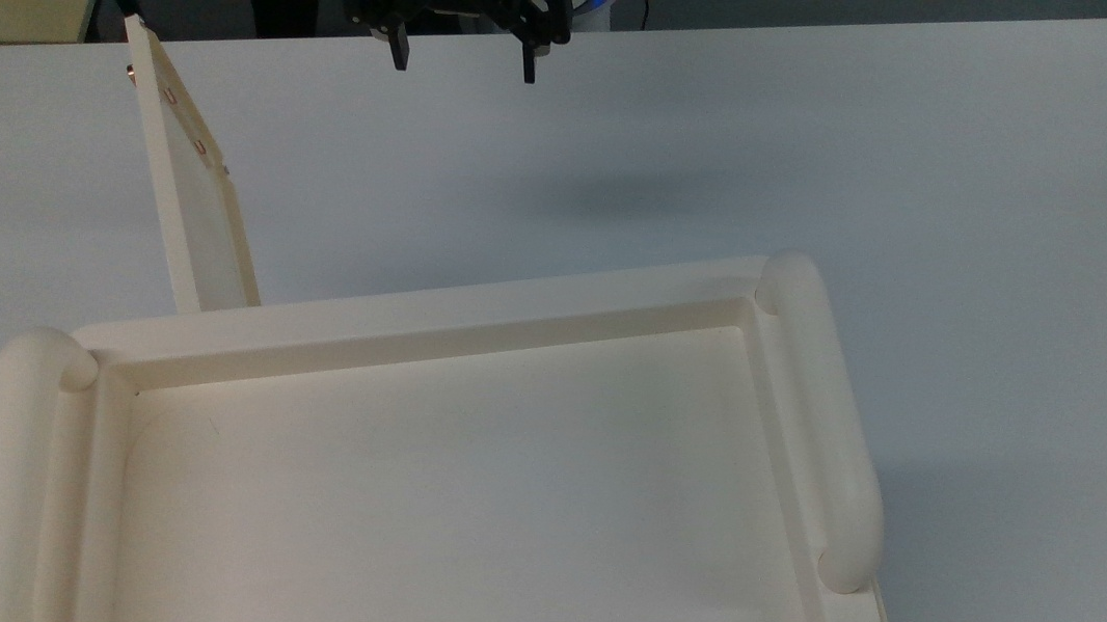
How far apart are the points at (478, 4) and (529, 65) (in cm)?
6.9
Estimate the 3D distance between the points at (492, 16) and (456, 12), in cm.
2.7
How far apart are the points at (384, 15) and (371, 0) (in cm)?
1.6
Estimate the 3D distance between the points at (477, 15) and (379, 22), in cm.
6.9
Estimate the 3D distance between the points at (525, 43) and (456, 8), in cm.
5.1
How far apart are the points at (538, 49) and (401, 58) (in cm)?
10.0
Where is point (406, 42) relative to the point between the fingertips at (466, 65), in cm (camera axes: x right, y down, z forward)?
-4.2, -1.4, -1.1
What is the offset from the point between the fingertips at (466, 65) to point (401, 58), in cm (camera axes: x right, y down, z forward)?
-4.4, 0.1, -1.8
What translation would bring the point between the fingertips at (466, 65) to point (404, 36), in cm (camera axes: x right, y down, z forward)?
-4.2, -1.5, -1.8
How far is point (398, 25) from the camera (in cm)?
63.2
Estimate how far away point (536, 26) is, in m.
0.636
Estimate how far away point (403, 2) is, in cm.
60.7
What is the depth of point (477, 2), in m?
0.598
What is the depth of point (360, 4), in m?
0.617
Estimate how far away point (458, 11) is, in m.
0.618
